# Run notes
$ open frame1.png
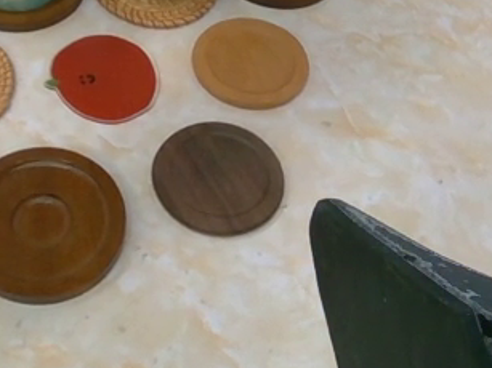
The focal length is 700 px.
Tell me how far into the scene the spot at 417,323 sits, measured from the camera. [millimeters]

107 millimetres

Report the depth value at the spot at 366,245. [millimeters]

126 millimetres

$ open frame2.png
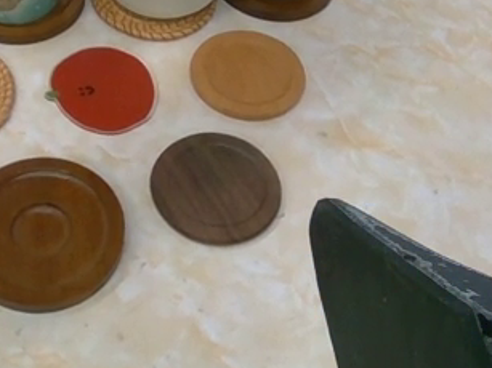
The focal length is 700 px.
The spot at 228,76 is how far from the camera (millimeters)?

545 millimetres

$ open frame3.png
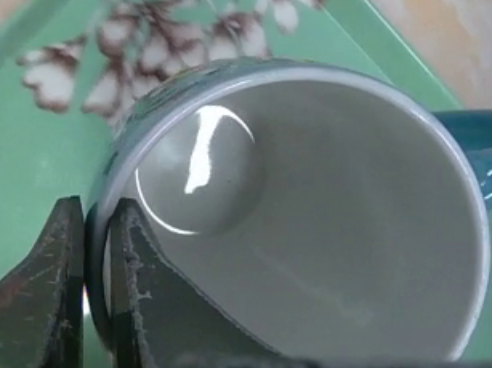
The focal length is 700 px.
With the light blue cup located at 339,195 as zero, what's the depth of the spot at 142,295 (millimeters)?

-90 millimetres

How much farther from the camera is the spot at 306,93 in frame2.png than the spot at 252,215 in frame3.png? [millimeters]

345 millimetres

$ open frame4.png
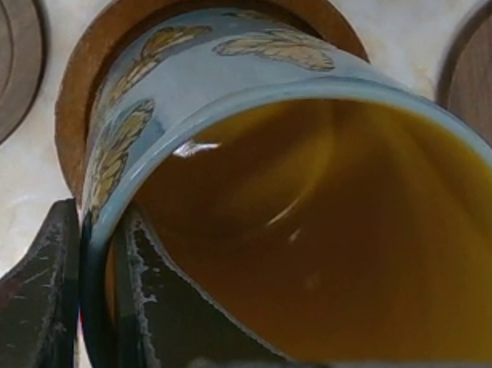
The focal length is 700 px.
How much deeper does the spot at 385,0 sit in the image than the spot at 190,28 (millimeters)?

58 millimetres

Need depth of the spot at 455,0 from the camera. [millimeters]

247 millimetres

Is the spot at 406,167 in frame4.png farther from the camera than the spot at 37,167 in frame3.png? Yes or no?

No

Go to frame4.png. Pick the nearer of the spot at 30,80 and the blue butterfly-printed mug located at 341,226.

The blue butterfly-printed mug located at 341,226

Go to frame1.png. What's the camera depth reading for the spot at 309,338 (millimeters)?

439 millimetres

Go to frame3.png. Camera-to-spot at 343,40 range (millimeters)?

337 millimetres

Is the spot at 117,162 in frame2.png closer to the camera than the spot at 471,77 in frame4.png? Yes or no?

No

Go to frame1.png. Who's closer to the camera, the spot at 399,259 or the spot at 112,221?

The spot at 399,259

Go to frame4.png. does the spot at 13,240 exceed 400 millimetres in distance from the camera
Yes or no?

No

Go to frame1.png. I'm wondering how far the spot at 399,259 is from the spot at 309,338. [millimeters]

335 millimetres

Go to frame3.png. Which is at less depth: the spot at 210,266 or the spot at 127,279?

The spot at 127,279

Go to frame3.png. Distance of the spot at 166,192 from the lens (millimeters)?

204 millimetres

